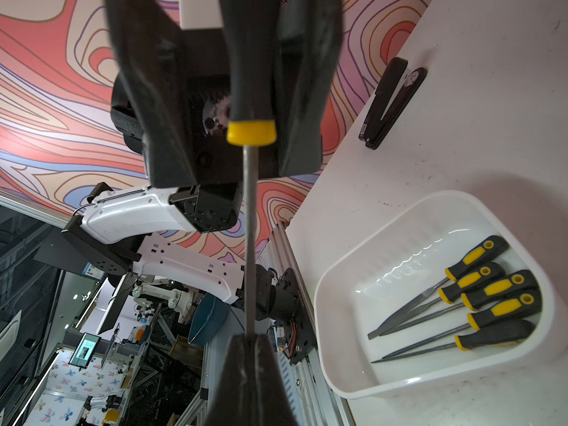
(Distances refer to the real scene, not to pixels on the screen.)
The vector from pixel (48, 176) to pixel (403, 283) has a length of 876 mm.
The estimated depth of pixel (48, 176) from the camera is 589 mm.
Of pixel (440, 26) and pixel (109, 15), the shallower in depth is pixel (109, 15).
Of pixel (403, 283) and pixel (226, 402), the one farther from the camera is pixel (403, 283).
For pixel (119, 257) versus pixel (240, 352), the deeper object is pixel (119, 257).
